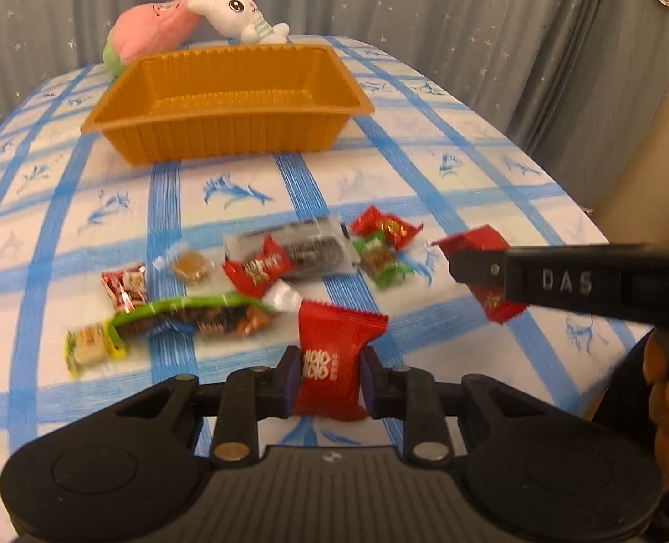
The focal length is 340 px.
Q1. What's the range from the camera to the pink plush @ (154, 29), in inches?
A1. 15.6 inches

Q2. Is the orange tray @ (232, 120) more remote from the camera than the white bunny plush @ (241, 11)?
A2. no

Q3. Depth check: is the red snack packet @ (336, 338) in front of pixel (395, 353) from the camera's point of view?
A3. yes

